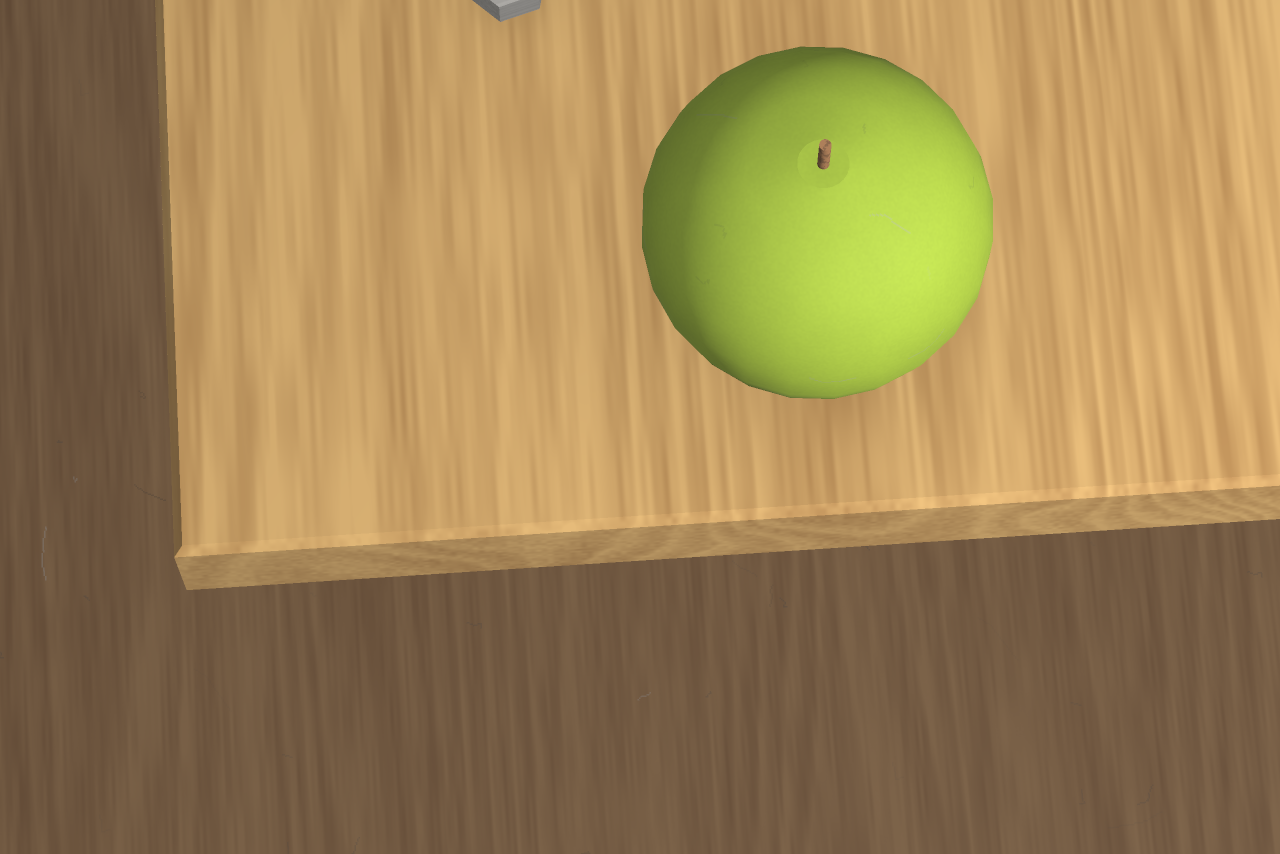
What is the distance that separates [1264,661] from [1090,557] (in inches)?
3.22

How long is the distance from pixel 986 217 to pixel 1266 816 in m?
0.86

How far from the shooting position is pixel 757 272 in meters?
0.85

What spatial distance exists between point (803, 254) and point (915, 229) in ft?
0.08

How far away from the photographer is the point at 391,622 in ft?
5.60

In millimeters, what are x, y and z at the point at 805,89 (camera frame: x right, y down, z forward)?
(34, -69, 857)

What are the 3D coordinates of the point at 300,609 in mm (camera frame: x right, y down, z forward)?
(-138, 74, 1709)

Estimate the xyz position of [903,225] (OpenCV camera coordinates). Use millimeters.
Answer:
(53, -41, 849)

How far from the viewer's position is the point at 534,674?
1700 millimetres

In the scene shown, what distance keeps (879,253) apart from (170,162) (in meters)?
0.17

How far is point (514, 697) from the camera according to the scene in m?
1.70

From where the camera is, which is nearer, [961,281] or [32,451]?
[961,281]

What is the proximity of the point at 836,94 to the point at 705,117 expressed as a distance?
0.03 m

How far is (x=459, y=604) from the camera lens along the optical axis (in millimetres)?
1709

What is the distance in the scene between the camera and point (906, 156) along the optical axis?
852 mm

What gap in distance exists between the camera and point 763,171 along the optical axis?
0.85m

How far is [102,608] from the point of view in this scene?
5.607 feet

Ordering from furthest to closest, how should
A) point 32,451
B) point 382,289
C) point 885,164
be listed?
point 32,451 > point 382,289 > point 885,164

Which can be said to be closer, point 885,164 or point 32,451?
point 885,164

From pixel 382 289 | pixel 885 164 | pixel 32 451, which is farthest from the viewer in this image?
pixel 32 451

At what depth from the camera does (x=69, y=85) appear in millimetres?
1780

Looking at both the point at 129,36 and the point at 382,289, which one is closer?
the point at 382,289

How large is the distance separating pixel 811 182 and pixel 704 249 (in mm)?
26
